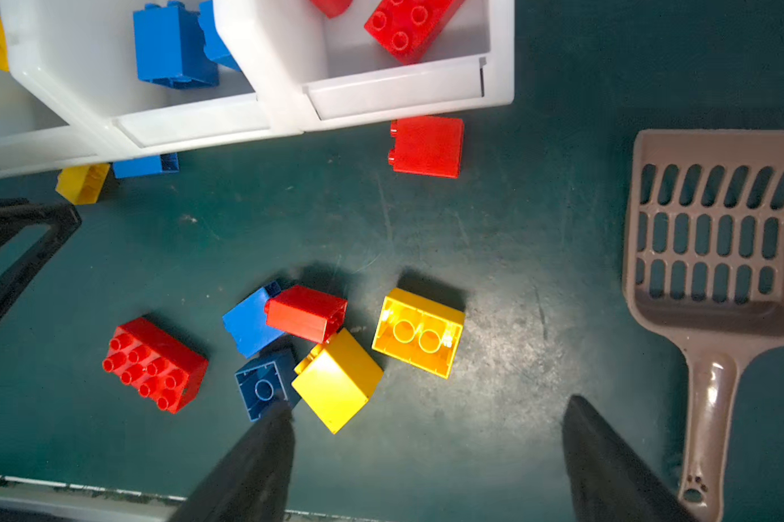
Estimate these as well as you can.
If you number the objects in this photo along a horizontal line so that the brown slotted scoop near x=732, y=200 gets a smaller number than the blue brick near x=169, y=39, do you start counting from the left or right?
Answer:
right
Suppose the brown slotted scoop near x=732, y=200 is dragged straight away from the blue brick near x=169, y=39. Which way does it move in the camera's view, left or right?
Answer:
right
